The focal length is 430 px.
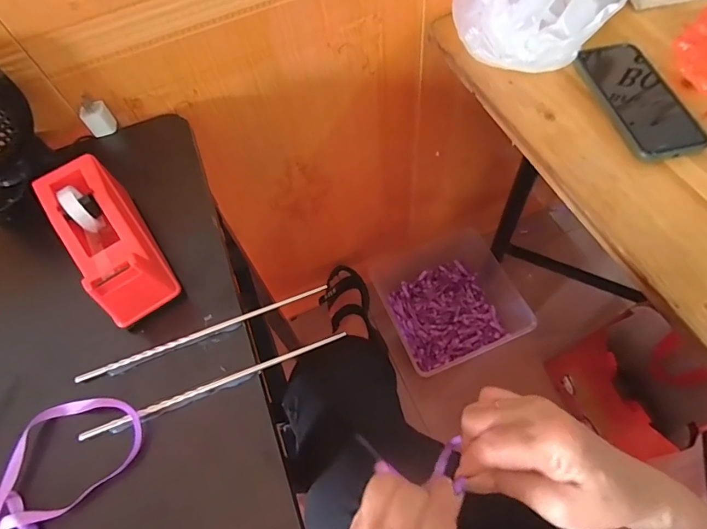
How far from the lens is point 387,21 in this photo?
57.5 centimetres

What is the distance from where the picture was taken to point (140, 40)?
0.478 metres

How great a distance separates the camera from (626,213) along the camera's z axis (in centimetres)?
41.8

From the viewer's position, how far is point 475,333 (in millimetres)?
1109

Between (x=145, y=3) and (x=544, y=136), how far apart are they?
44.6cm

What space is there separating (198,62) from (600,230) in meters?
0.485

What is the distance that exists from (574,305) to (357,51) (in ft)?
2.979

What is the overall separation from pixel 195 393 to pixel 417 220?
0.784 meters

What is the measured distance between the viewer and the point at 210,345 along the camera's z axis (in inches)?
14.79

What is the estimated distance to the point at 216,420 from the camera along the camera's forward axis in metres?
0.346

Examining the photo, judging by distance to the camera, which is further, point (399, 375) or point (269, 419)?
point (399, 375)

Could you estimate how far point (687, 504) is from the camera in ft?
0.911

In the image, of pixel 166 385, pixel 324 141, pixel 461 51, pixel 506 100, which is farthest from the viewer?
pixel 324 141

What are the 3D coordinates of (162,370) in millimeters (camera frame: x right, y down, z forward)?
(-164, 91, 371)

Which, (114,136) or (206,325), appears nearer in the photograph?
(206,325)

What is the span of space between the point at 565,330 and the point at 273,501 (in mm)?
1105

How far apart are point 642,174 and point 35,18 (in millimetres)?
620

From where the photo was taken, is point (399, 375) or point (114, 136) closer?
point (114, 136)

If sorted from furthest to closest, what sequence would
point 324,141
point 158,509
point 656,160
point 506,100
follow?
point 324,141, point 506,100, point 656,160, point 158,509

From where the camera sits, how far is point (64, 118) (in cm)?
50.5

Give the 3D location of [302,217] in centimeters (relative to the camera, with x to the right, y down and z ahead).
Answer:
(-9.9, -9.2, 84.1)

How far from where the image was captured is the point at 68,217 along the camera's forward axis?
0.367 meters

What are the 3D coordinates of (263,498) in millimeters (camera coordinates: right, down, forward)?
(-65, 170, 314)
